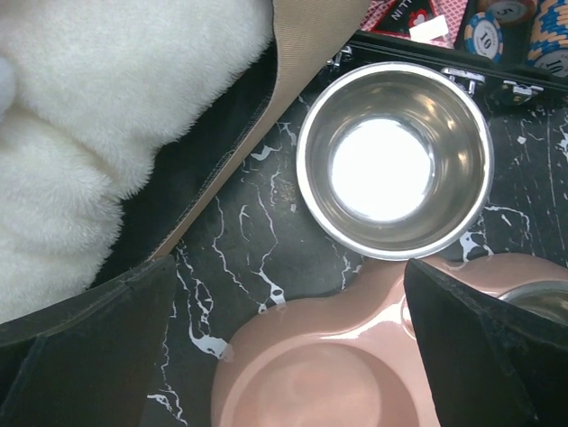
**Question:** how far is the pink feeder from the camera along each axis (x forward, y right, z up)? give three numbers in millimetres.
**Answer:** [298, 24, -114]

